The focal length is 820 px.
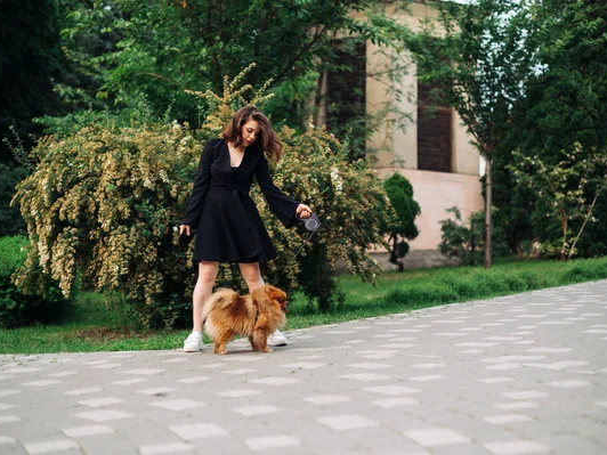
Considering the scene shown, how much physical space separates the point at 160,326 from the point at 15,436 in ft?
18.3

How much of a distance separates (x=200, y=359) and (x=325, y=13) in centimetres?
857

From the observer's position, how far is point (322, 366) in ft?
19.3

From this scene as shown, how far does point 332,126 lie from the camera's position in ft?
72.6

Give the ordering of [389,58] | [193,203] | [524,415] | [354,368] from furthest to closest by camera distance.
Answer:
1. [389,58]
2. [193,203]
3. [354,368]
4. [524,415]

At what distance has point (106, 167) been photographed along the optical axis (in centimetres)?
870

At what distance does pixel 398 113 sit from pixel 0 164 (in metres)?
10.5

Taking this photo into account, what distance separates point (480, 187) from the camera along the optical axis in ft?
79.9

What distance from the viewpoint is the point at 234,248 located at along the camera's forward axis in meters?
6.96

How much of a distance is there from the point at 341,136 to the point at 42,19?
8252mm

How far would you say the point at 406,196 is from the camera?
2111cm

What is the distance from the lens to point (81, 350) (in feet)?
25.5

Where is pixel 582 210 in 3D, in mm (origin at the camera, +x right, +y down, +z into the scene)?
(6474, -397, 19130)

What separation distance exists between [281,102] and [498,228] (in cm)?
794

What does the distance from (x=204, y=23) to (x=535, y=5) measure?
24.9 ft

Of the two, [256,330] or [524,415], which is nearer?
[524,415]

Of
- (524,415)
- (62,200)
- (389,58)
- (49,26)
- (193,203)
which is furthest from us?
(389,58)

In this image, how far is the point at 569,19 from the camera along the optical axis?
18.3 metres

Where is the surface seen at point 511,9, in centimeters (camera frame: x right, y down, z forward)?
(446, -467, 1767)

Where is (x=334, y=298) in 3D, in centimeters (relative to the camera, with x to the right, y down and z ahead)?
(49, 111, 1296)

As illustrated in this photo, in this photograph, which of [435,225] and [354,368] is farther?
[435,225]

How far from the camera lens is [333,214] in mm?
9877
